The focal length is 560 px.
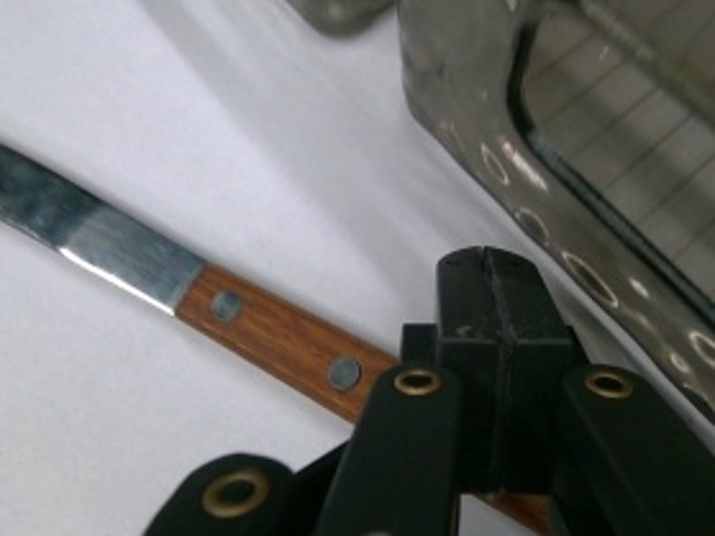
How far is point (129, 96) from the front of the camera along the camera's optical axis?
5.61 inches

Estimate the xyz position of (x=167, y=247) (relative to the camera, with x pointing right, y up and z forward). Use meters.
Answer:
(-0.039, 0.004, 0.122)

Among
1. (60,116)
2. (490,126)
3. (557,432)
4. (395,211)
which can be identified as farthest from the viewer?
(60,116)

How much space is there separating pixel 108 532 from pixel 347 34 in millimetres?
119

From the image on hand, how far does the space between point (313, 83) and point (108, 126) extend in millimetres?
50

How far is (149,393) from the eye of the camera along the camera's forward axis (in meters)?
0.12

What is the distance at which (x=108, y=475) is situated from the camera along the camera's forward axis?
0.11 meters

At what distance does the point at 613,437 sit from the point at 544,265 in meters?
0.06

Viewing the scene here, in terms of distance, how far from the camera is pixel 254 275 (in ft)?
0.40

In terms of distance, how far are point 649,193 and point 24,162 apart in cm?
14.2

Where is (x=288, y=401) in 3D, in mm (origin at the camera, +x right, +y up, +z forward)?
(-13, -26, 114)

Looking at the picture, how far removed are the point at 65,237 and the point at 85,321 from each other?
0.063ft

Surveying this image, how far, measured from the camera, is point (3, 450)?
119 millimetres

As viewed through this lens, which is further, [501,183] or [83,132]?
[83,132]

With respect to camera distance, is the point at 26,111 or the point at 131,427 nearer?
the point at 131,427

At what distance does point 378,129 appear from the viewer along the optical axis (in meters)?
0.13

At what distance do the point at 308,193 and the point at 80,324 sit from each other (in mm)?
55

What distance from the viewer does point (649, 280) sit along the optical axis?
0.08 metres

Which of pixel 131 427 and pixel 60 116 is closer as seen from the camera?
pixel 131 427

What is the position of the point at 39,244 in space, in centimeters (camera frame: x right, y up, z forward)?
(-7.0, 0.5, 13.2)

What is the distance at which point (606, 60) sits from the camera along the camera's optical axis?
12.7 cm

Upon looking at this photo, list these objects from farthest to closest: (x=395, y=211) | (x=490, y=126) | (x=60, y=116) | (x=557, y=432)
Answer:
(x=60, y=116) > (x=395, y=211) > (x=490, y=126) > (x=557, y=432)

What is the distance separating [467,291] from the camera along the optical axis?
0.09 metres
